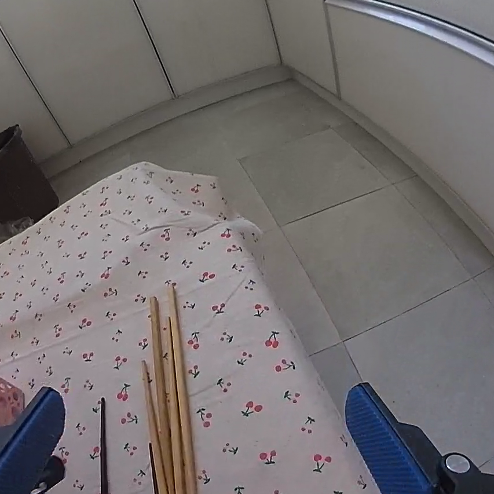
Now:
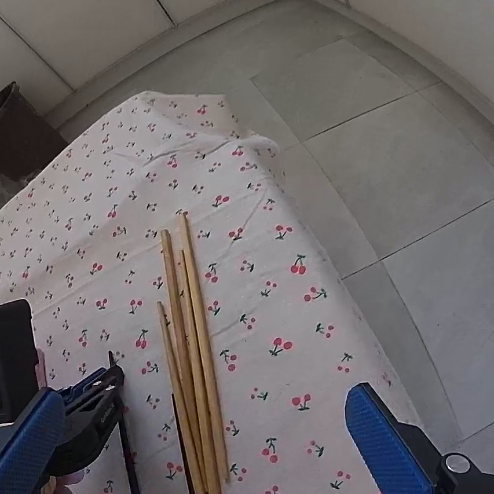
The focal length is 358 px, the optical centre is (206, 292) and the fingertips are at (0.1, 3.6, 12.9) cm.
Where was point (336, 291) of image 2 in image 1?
[304, 365]
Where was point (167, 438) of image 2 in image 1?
[141, 483]
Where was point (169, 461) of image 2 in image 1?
out of view
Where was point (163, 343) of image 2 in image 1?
[144, 398]
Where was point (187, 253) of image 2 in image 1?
[173, 320]
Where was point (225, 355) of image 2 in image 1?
[201, 413]
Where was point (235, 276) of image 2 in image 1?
[215, 345]
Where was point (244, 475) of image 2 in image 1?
out of view
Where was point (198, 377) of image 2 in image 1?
[176, 430]
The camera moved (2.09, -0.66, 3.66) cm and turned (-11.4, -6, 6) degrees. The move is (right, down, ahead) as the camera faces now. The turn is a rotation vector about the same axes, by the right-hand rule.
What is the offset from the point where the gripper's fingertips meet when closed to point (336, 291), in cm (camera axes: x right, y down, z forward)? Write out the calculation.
Same point in image 1: (304, 365)
Lens distortion: too large to triangulate
Depth by eye ≈ 26.0 cm
Right of the camera ≈ 9.9 cm
Down from the camera ≈ -0.1 cm
From the fingertips = (right, down, depth) − fingertips = (9.9, -0.1, 26.0) − (0.1, 3.6, 12.9) = (9.8, -3.7, 13.1) cm
Between the fingers? no
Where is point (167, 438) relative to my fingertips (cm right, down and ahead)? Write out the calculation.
Same point in image 1: (141, 483)
Lens distortion: too large to triangulate
Depth by eye ≈ 27.1 cm
Right of the camera ≈ -3.1 cm
Down from the camera ≈ 11.8 cm
From the fingertips = (right, down, depth) − fingertips = (-3.1, 11.8, 27.1) − (0.1, 3.6, 12.9) = (-3.2, 8.2, 14.2) cm
Between the fingers? no
